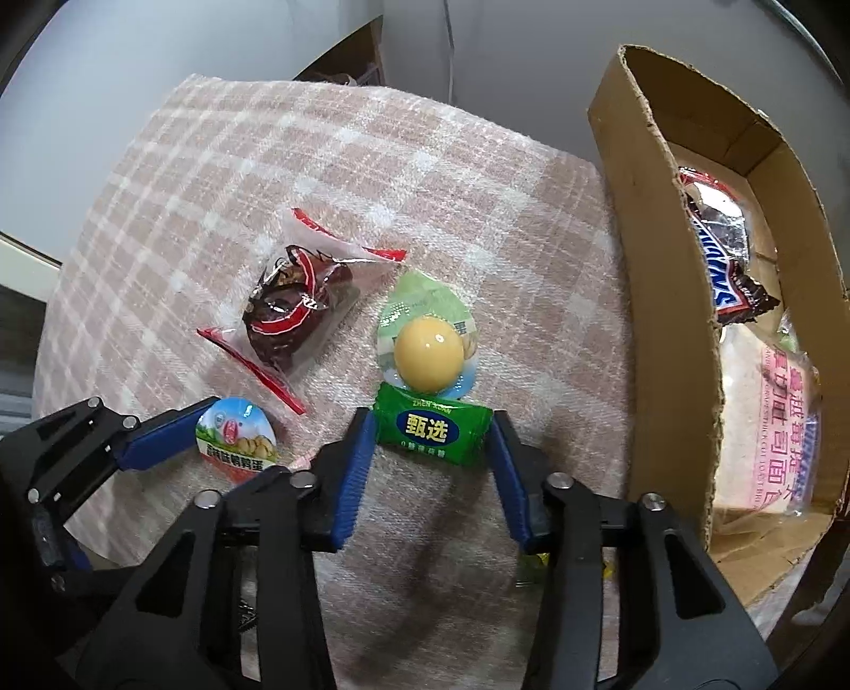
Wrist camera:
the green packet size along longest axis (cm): 4.2
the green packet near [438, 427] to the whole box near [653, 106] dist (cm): 21.8
